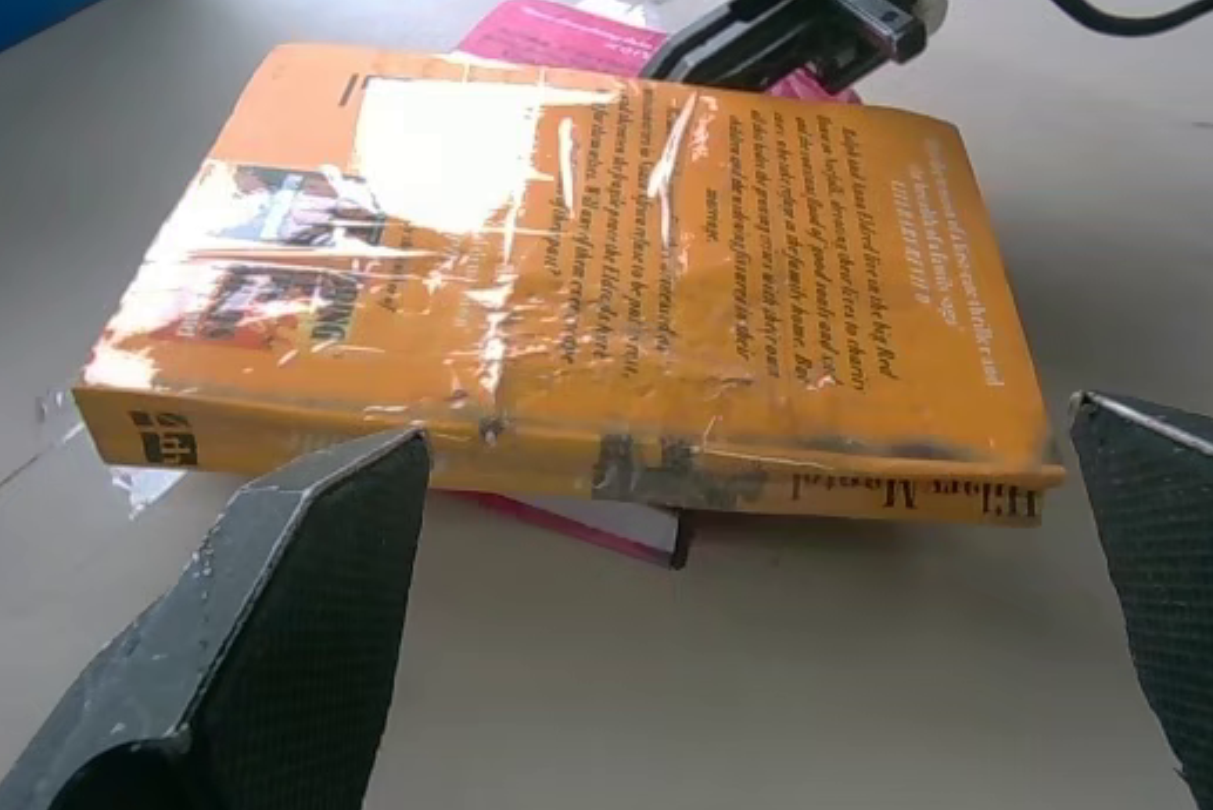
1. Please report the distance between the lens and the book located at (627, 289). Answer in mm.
222mm.
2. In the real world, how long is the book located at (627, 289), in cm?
20.9cm.
